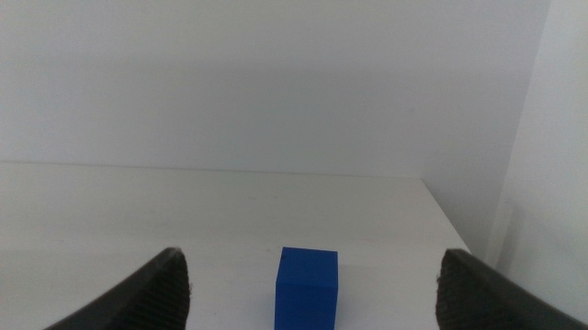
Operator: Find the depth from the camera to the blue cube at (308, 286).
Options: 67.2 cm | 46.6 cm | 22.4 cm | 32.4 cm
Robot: 32.4 cm
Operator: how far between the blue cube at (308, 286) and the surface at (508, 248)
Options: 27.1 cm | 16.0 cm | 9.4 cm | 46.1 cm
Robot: 46.1 cm
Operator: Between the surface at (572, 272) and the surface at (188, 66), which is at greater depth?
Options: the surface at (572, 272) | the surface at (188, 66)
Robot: the surface at (188, 66)
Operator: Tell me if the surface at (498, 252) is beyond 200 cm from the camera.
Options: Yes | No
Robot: No
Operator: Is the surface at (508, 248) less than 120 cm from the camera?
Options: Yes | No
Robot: Yes
